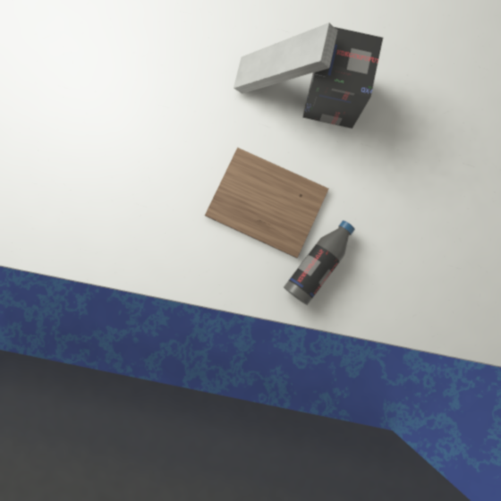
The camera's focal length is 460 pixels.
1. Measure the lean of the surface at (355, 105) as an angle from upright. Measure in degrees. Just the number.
0
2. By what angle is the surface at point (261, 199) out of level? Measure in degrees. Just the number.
0
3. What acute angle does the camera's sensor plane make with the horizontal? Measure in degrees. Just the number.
7
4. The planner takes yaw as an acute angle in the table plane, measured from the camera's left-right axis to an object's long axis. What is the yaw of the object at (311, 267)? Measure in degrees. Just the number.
52
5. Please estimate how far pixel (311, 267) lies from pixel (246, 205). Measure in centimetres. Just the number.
18.0
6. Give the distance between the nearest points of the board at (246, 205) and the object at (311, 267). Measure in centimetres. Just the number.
1.5
